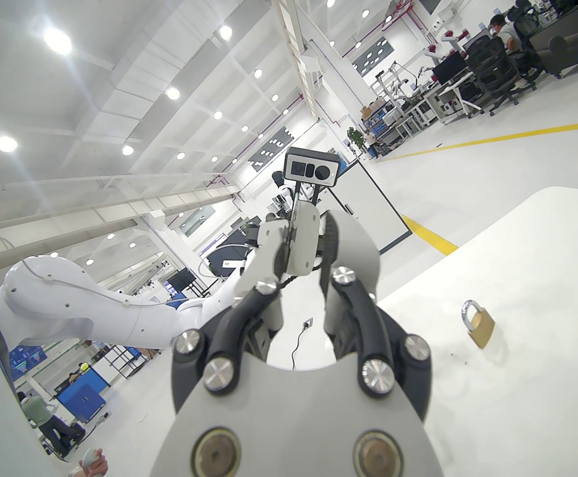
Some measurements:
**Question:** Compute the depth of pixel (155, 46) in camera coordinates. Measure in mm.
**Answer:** It's 2853mm away.

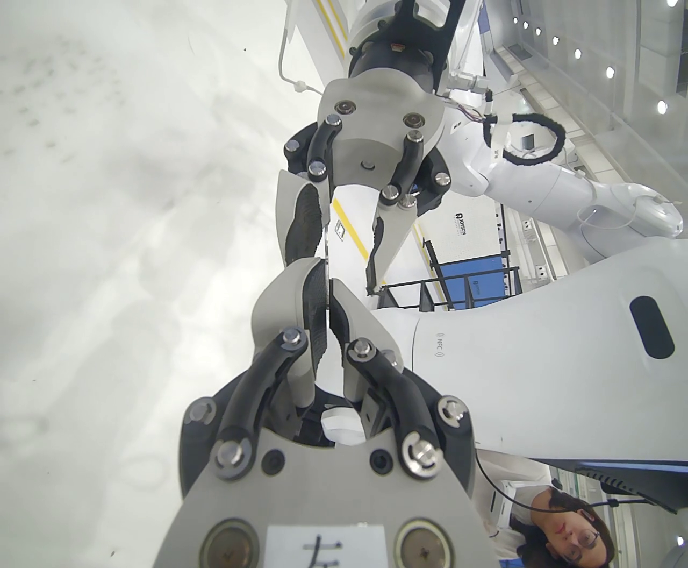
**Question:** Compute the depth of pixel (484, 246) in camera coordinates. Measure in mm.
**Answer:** It's 4028mm away.

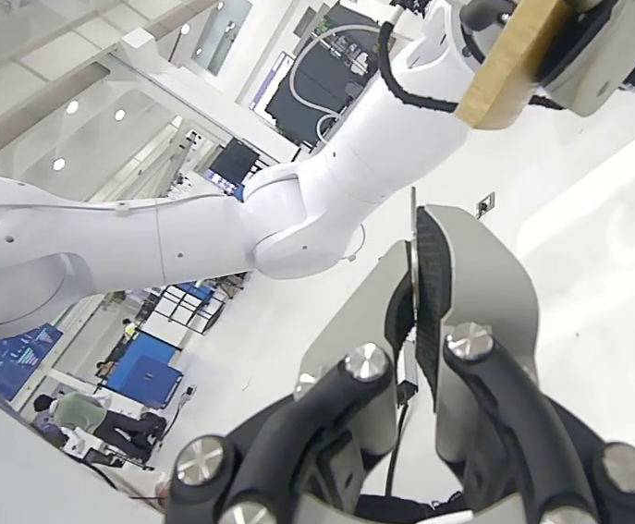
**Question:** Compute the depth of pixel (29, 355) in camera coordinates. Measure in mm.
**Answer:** It's 4733mm away.

